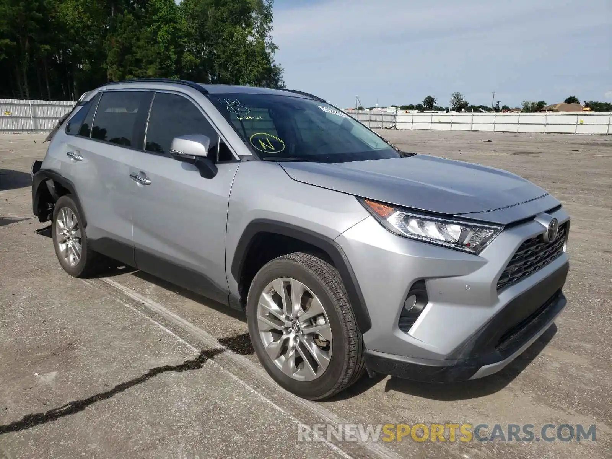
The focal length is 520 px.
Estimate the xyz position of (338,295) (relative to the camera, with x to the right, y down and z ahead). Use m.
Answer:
(0.16, 0.33, 2.63)

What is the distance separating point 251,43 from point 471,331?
7103 centimetres

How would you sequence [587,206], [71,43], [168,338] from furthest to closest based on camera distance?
[71,43]
[587,206]
[168,338]

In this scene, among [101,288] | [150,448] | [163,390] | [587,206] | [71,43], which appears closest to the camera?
[150,448]

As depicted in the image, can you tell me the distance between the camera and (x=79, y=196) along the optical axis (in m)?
4.52

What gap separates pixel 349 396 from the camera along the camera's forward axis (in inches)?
118

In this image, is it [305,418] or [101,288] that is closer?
[305,418]

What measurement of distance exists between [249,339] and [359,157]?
4.74ft

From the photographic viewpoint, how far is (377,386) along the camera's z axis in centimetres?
310

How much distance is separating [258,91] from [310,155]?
3.04 feet

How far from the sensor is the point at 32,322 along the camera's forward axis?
12.9ft

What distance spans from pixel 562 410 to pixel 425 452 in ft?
2.98

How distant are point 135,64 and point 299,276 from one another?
59.2m

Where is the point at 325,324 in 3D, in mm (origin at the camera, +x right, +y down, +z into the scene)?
(100, 495, 2723)

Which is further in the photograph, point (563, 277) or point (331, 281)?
point (563, 277)

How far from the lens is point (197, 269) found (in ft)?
11.5

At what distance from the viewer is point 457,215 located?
8.21ft

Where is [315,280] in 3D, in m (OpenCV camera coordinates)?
(0.05, 0.26, 2.69)

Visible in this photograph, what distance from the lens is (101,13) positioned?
58.6 meters

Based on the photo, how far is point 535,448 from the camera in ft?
8.36

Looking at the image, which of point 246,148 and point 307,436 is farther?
point 246,148

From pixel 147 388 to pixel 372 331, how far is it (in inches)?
55.1

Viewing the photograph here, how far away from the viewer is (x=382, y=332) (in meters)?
2.52
